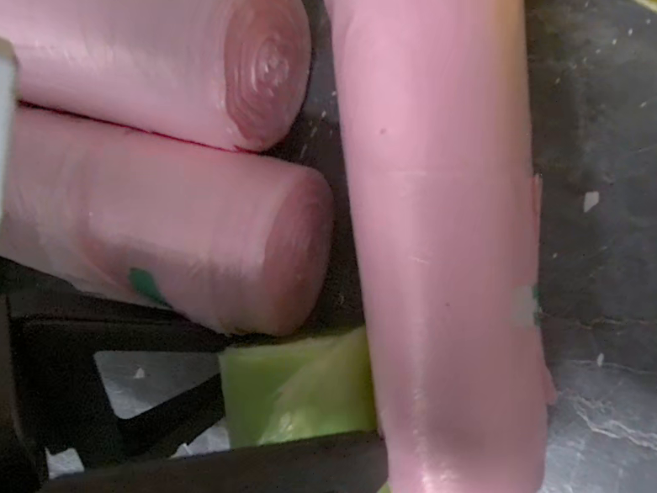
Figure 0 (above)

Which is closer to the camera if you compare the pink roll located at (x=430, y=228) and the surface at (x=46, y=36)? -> pink roll located at (x=430, y=228)
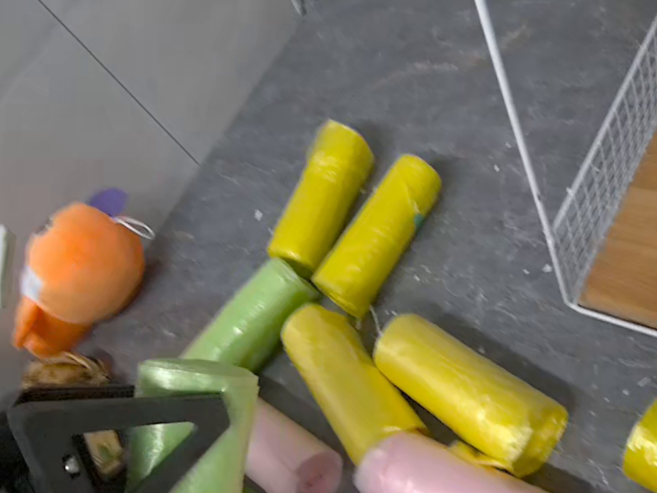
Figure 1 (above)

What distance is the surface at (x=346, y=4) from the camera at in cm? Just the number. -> 77.2
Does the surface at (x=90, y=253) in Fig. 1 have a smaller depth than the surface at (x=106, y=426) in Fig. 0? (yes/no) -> No.
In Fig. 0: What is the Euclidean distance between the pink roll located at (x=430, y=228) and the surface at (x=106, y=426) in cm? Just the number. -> 11.5
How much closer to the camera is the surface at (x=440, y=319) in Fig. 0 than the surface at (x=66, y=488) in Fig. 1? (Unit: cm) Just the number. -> 7.6
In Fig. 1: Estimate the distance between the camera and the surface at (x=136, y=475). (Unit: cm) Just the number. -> 23.9
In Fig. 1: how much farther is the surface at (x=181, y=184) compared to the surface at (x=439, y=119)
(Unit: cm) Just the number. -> 26.8
